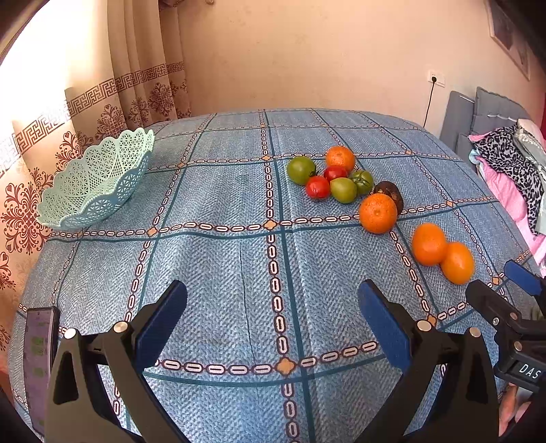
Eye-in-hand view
Operator: How much more distant than pixel column 148, row 341 is pixel column 272, row 293?
Robot: I'd say 9.3 cm.
Operator: Nearer to camera: pixel column 276, row 194, or pixel column 170, row 90?
Robot: The closer one is pixel column 276, row 194.
Operator: Need depth of pixel column 243, row 333 from the camera.
Robot: 13.5 cm, roughly.
